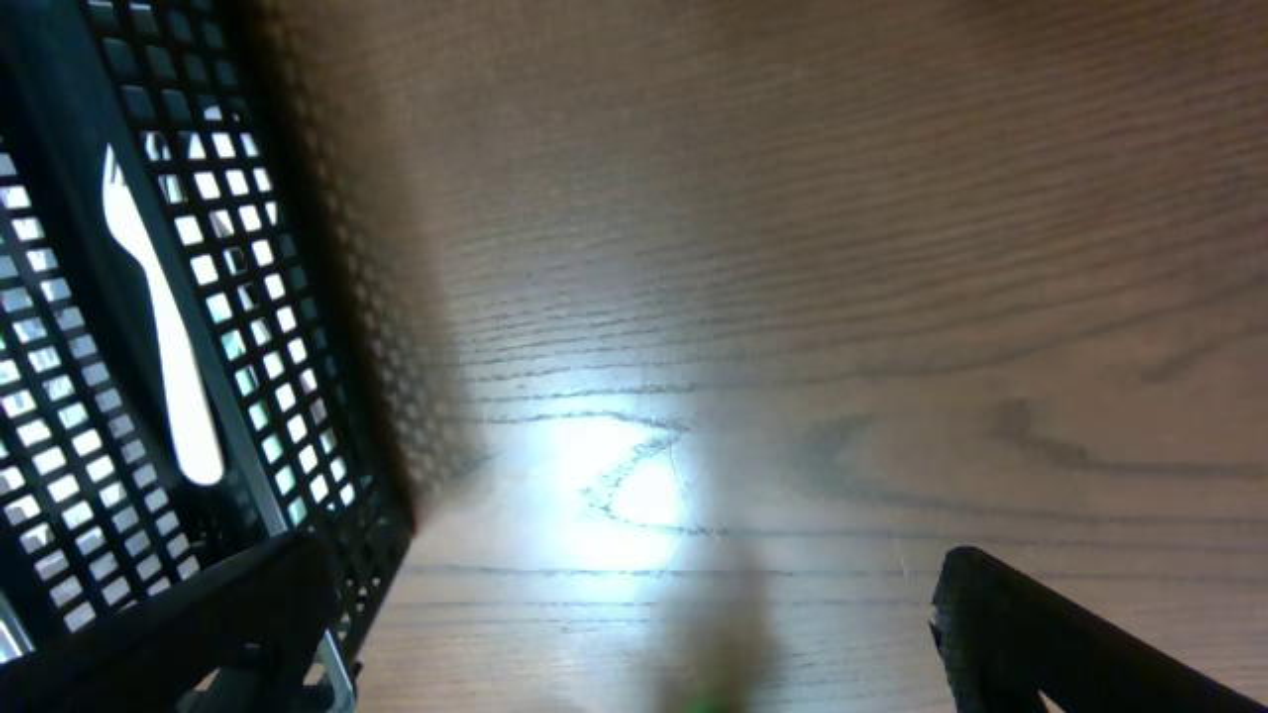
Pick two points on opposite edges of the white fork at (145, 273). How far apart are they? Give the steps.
Actual size: about 14.8 cm
Endpoints: (108, 147), (208, 483)
Apparent size = sqrt((208 - 108)^2 + (483 - 147)^2) = 351 px
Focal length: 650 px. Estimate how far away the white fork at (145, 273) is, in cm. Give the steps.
Distance = focal length * actual size / apparent size = 650 * 14.8 / 351 = 27.4 cm
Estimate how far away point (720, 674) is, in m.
0.31
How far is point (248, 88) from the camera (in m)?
0.23
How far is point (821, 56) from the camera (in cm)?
21.6
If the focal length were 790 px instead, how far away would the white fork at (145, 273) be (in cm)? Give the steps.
Distance = focal length * actual size / apparent size = 790 * 14.8 / 351 = 33.3 cm
